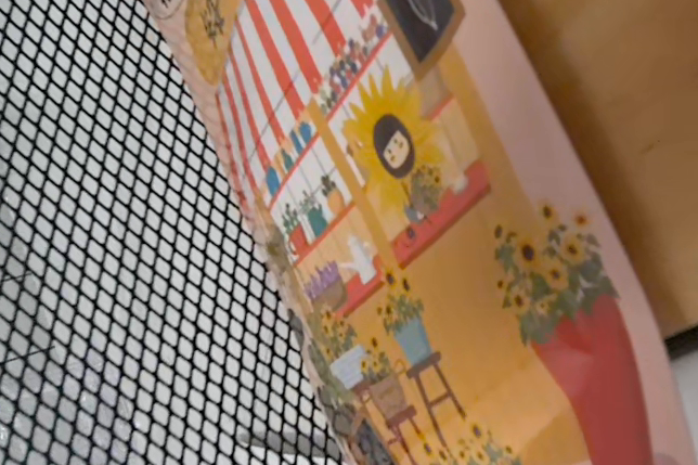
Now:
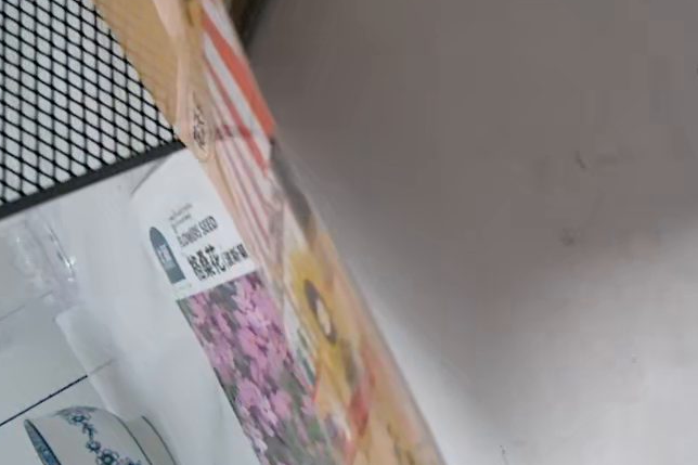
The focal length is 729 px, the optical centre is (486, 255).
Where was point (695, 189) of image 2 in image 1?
out of view
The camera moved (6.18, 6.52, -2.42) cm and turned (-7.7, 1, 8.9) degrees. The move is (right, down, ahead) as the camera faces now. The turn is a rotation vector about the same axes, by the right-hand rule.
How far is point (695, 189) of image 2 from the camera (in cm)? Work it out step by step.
In image 1: out of view, so can't triangulate
Estimated depth ≈ 11.4 cm
